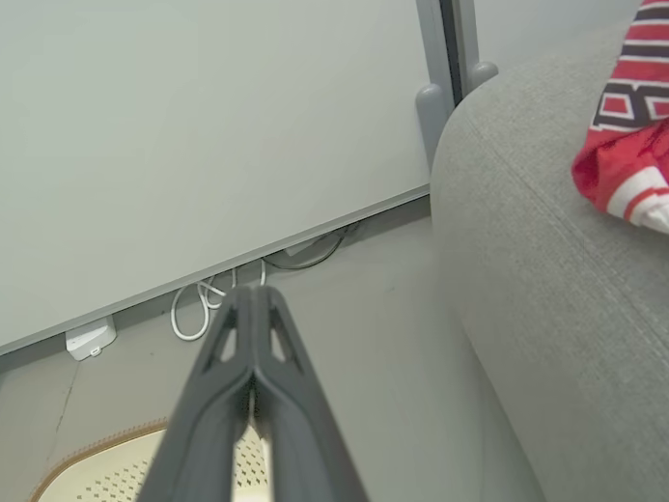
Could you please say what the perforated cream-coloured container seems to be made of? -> It seems to be made of plastic.
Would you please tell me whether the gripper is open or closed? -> It looks closed.
How far is the grey floor seen at <376, 385> from me, looking through this camera? Reply in plain English. -> In this image, the depth of the grey floor seen at <376, 385> is roughly 64.0 cm.
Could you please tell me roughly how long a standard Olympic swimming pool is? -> 50 metres.
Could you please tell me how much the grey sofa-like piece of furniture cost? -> Sorry, the photo can't show that.
Now determine: the point at <85, 420> or the point at <431, 415>, which is farther from the camera? Reply in plain English. -> Given the point at <85, 420> and the point at <431, 415>, the farther one from the lens is the point at <85, 420>.
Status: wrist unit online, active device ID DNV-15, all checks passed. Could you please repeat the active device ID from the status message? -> DNV-15
